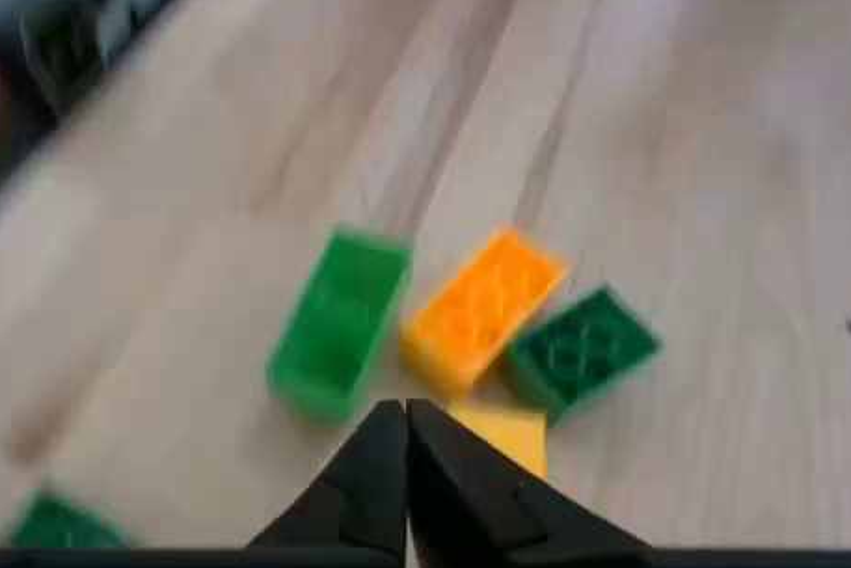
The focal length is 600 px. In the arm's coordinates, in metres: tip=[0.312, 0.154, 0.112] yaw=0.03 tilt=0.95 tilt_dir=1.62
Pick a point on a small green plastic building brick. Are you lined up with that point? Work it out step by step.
Small green plastic building brick: at (593, 343)
Spot straight below the gripper: (379, 564)
Offset right in the image ≈ 0.081 m
Offset up in the image ≈ 0.074 m
Image right, in the arm's axes = (cos(yaw), sin(yaw)) = (cos(0.03), sin(0.03)) = (1.000, 0.030)
Image up, in the arm's axes = (-sin(yaw), cos(yaw)) = (-0.030, 1.000)
Move = offset right * image right + offset up * image up = 0.081 * (1.000, 0.030) + 0.074 * (-0.030, 1.000) = (0.079, 0.076) m
Target = tip + move = (0.312, 0.154) + (0.079, 0.076) = (0.391, 0.230) m
Length of the move = sqrt(0.079^2 + 0.076^2) = 0.110 m
Lined up (within 0.02 m)? 0.110 >= 0.02, so no
